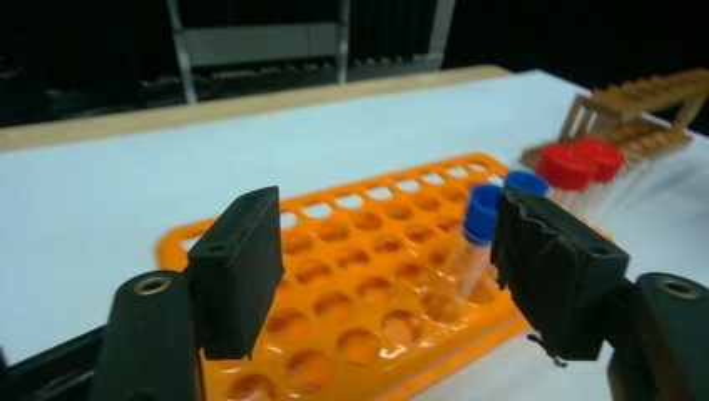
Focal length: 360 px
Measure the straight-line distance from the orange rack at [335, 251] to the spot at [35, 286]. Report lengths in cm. 18.4cm.
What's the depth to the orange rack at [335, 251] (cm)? 19.5cm.
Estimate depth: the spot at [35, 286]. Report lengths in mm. 217mm.
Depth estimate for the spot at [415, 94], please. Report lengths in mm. 511mm.
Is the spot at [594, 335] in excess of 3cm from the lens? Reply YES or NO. YES.
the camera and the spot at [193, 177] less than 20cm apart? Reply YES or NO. NO.
